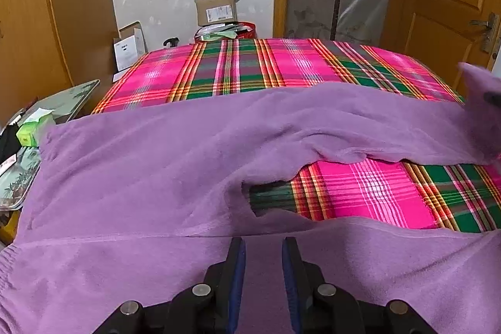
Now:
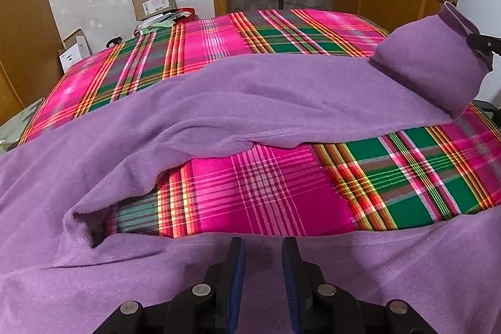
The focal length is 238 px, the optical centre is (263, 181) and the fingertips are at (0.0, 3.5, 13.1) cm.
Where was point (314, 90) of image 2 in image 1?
[403, 121]
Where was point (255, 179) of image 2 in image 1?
[371, 184]
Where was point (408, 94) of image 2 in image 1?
[462, 136]
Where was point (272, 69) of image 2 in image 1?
[370, 99]
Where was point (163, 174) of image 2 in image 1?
[301, 167]
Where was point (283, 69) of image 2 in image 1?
[377, 100]
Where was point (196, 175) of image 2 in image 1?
[324, 174]
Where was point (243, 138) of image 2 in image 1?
[360, 151]
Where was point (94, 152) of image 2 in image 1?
[232, 134]
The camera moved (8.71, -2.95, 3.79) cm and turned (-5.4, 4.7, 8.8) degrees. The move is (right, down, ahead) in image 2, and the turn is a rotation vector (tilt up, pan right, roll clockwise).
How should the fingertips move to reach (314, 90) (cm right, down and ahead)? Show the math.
Match in image 1: (403, 121)
Lens distortion: too large to triangulate
Depth by eye ≈ 21.7 cm
Right of the camera ≈ 4.9 cm
Down from the camera ≈ -8.8 cm
Offset = (right, down, depth) − fingertips = (4.9, -8.8, 21.7) − (0.0, 3.5, 13.1) = (4.9, -12.3, 8.6) cm
Between the fingers? no
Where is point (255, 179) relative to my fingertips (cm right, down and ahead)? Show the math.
Match in image 1: (371, 184)
Lens distortion: too large to triangulate
Depth by eye ≈ 17.6 cm
Right of the camera = (x − centre x) × depth ÷ focal length = (255 − 263) × 17.6 ÷ 238 = -0.6 cm
Down from the camera = (y − centre y) × depth ÷ focal length = (179 − 181) × 17.6 ÷ 238 = -0.1 cm
Offset = (right, down, depth) − fingertips = (-0.6, -0.1, 17.6) − (0.0, 3.5, 13.1) = (-0.6, -3.6, 4.5) cm
Between the fingers? no
